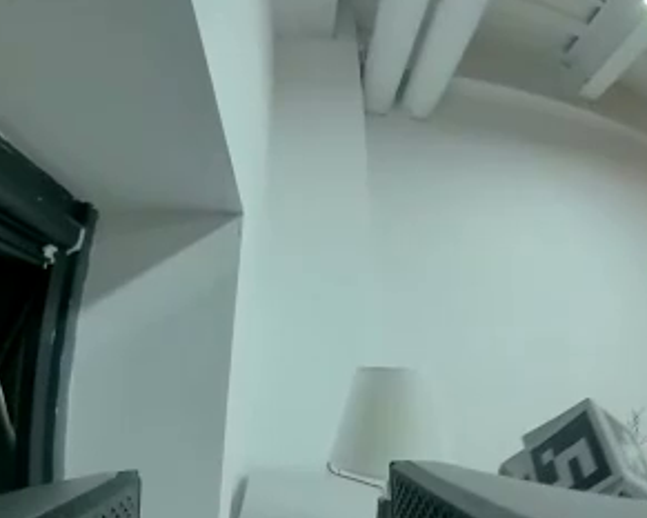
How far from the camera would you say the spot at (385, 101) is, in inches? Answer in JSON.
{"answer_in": 62.0}
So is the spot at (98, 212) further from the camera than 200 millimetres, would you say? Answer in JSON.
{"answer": true}
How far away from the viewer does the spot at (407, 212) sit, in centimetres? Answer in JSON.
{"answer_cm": 148.6}
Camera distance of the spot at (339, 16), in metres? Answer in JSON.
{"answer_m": 1.553}
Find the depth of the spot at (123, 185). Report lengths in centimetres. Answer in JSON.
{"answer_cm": 44.6}
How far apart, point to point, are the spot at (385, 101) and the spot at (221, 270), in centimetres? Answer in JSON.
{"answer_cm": 139.4}
